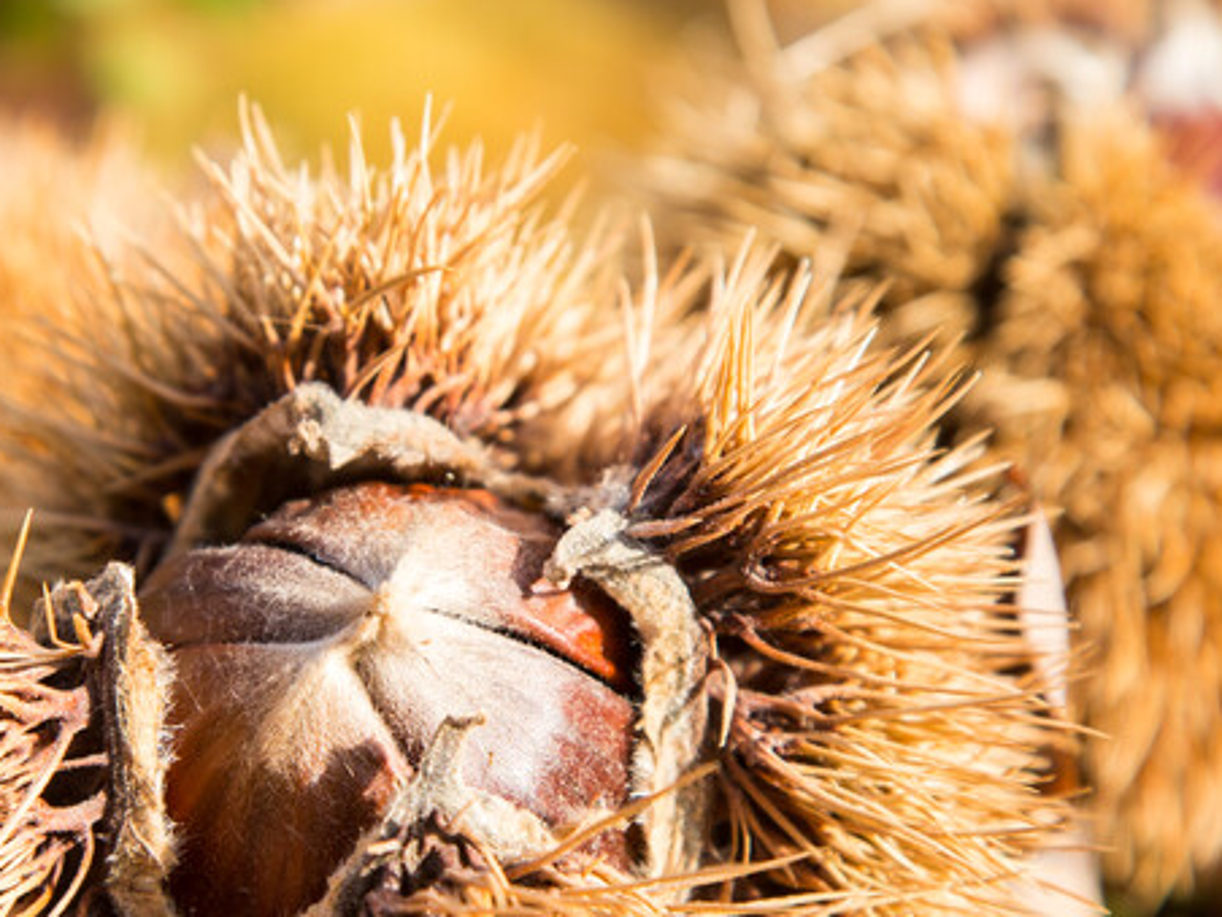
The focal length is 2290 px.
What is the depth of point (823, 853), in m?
0.124
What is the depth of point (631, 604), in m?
0.125
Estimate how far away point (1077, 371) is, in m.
0.152
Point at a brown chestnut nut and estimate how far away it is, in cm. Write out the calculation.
Location: (374, 688)
Opposite edges: (168, 774), (596, 591)
Apparent span = √((596 − 168)² + (774 − 591)²) = 465 px
Physical span ≈ 2.5 cm
Distance from the camera = focal length × physical span / apparent span = 2290 × 2.5 / 465 = 12.3 cm
